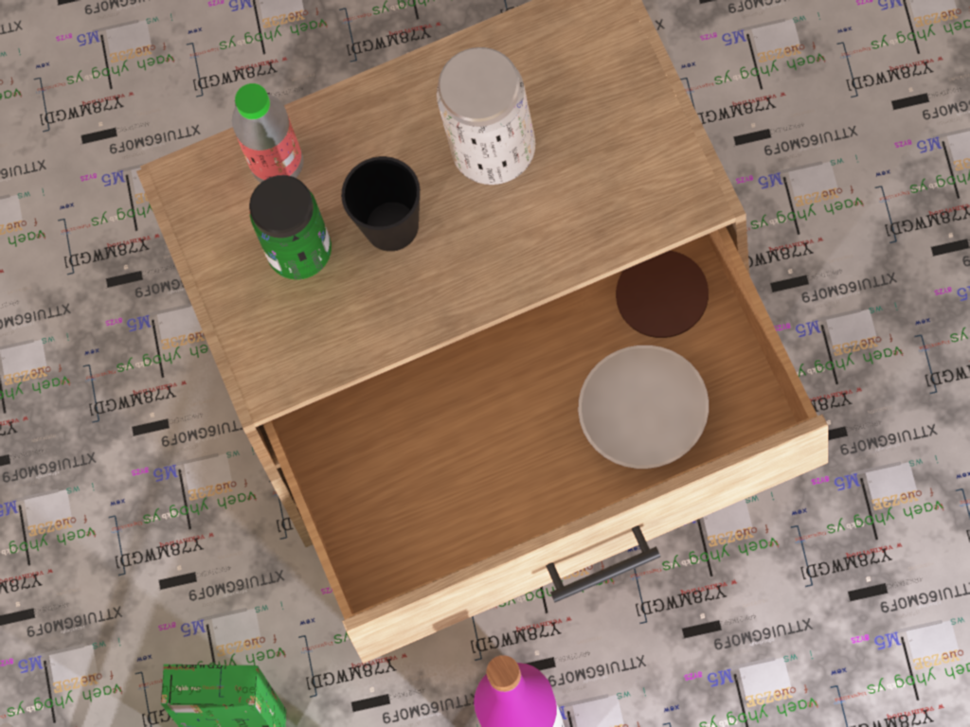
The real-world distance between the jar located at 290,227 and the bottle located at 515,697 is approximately 48 cm.
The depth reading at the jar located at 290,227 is 297 cm.
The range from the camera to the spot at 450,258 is 307 cm.
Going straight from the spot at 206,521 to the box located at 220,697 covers 30 cm.
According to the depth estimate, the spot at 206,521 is 341 cm from the camera.
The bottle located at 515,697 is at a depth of 306 cm.
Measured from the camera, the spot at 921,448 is 337 cm away.
